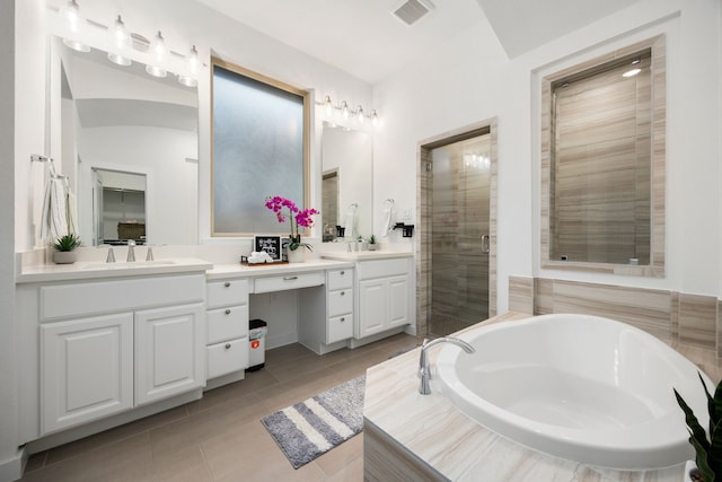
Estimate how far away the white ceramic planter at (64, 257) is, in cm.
168.8
